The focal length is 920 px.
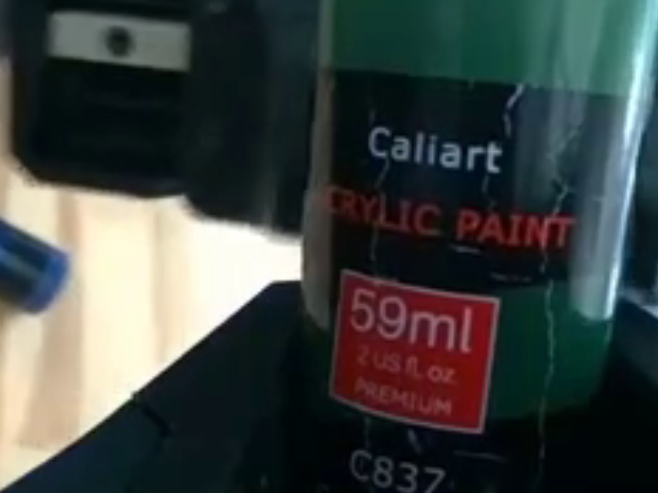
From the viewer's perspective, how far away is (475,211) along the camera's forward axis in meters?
0.077

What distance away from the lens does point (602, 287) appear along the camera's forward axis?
83 mm

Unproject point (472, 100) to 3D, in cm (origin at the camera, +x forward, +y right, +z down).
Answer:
(7.6, 1.2, -1.2)

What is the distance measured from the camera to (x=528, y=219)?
0.078 meters

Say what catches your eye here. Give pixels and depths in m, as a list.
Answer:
- green paint bottle [469,208]: 0.077 m

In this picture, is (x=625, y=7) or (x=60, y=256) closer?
(x=625, y=7)

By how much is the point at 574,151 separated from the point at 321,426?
3.3 centimetres

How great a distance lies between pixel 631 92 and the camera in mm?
80

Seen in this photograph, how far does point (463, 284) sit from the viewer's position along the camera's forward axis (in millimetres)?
78

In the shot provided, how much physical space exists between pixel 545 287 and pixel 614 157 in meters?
0.013

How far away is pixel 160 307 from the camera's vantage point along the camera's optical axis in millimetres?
540

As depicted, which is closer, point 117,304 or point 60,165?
point 60,165

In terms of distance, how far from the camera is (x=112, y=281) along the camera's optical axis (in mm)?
520

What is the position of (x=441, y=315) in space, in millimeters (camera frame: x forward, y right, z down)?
(79, 10, 6)

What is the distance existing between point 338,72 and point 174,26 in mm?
93

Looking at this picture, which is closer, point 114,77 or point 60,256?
point 114,77

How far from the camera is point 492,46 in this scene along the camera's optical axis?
75 mm
